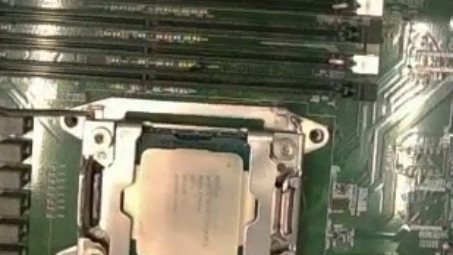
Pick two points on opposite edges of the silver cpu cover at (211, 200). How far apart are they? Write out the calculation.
Actual size ≈ 8.3 cm
Edges: (80, 193), (299, 206)
Size in the image = √((299 - 80)² + (206 - 193)²) = 219 px
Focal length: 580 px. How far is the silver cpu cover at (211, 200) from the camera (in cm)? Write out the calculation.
Depth = focal length × actual size / size in the image = 580 × 8.3 / 219 = 22.0 cm
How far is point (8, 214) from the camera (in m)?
0.220
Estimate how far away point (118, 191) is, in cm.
21.8
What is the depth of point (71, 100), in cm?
22.3
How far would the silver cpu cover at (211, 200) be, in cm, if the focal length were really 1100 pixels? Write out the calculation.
Depth = focal length × actual size / size in the image = 1100 × 8.3 / 219 = 41.7 cm
